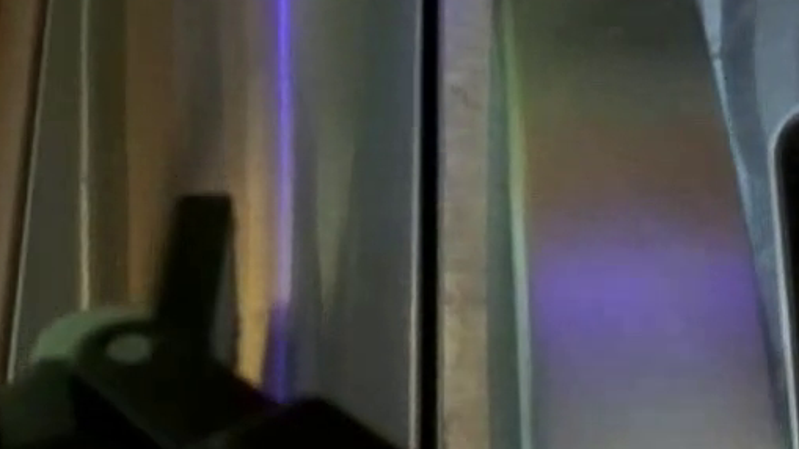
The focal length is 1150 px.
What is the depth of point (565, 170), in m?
0.201
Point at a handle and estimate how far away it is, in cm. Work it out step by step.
Position in the image: (634, 203)
Edge pixels: (507, 225), (737, 190)
Size in pixels = √((737 - 507)² + (225 - 190)²) = 233 px
True size ≈ 4.0 cm
Depth = focal length × true size / size in pixels = 1150 × 4.0 / 233 = 19.7 cm
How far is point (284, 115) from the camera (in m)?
0.214
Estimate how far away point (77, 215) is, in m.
0.212
